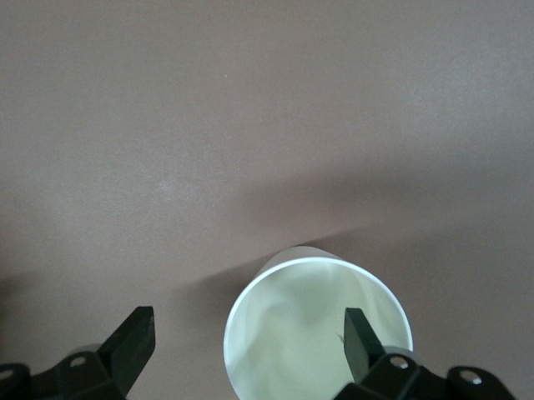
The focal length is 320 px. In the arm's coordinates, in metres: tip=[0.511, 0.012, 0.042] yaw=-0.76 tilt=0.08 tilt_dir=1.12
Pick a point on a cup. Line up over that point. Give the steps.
Cup: pixel (284, 354)
Going straight down, the gripper lands at: (249, 325)
Gap right in the picture ≈ 0.018 m
Gap up in the picture ≈ -0.023 m
Picture right, in the arm's axes = (cos(yaw), sin(yaw)) = (cos(-0.76), sin(-0.76)) = (0.725, -0.689)
Picture up, in the arm's axes = (-sin(yaw), cos(yaw)) = (0.689, 0.725)
Move = gap right × picture right + gap up × picture up = 0.018 × (0.725, -0.689) + (-0.023) × (0.689, 0.725) = (-0.003, -0.029) m
Target = tip + move = (0.511, 0.012) + (-0.003, -0.029) = (0.508, -0.017) m
Length of the move = √((-0.003)² + (-0.029)²) = 0.029 m
Lined up to begin with (within 0.02 m)? 0.029 ≥ 0.02, so no
